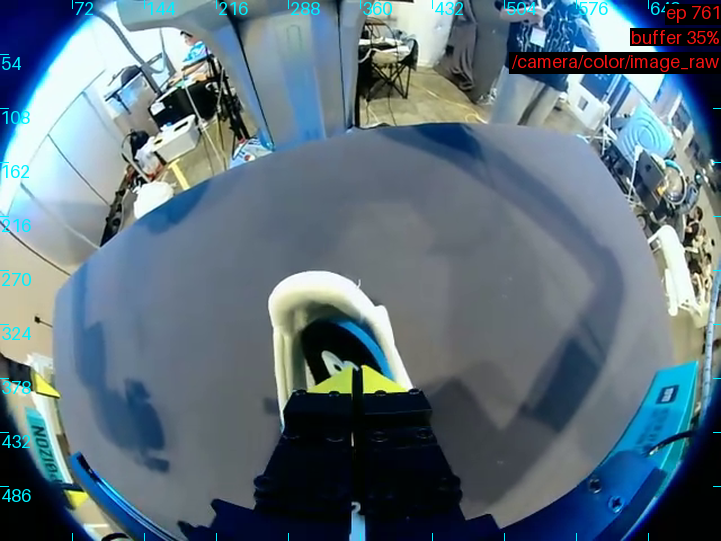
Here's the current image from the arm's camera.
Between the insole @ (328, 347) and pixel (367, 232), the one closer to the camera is the insole @ (328, 347).
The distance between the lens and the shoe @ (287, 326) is 116mm.
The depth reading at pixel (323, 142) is 308mm.
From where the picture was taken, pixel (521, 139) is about 329mm away.
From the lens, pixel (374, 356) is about 109mm away.
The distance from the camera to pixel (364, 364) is 114mm.
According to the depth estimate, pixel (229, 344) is 211mm from the camera.
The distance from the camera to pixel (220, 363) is 204mm.
